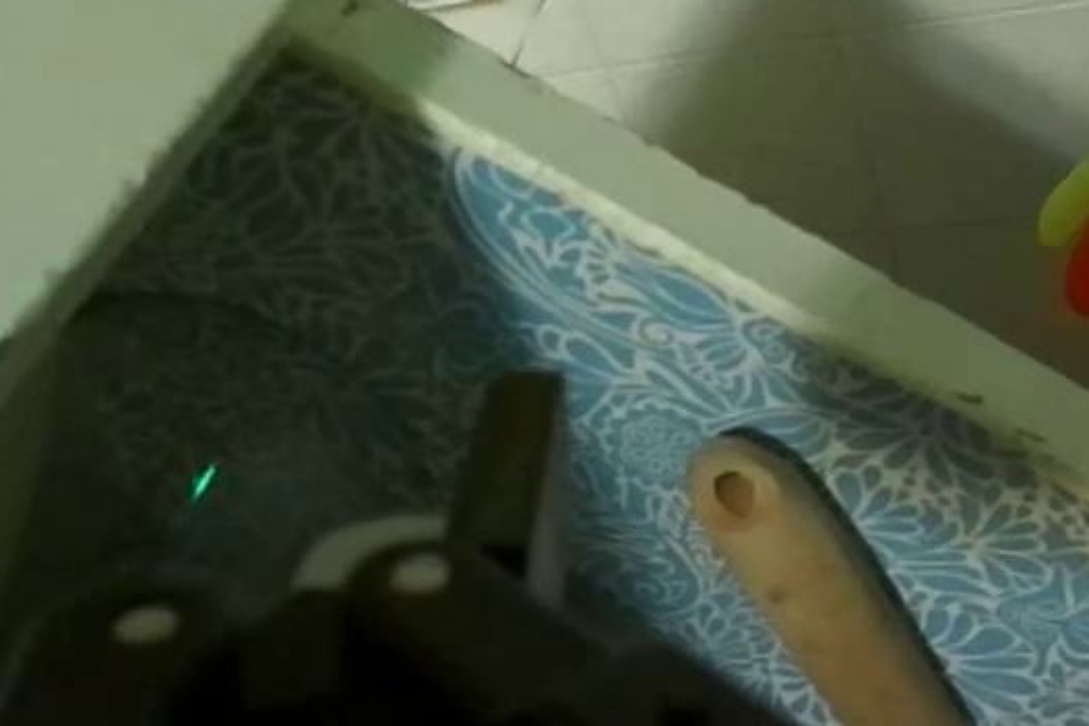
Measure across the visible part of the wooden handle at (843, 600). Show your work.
Physical size ≈ 2.5 cm
Endpoints: (781, 647), (884, 571)
Apparent size = √((884 − 781)² + (647 − 571)²) = 128 px
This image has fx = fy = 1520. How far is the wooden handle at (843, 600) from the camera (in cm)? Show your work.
Depth = focal length × physical size / apparent size = 1520 × 2.5 / 128 = 29.7 cm
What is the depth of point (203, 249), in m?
0.28
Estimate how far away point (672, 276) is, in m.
0.26
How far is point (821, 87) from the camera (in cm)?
66.5
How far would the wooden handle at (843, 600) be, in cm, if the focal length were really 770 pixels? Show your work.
Depth = focal length × physical size / apparent size = 770 × 2.5 / 128 = 15.0 cm
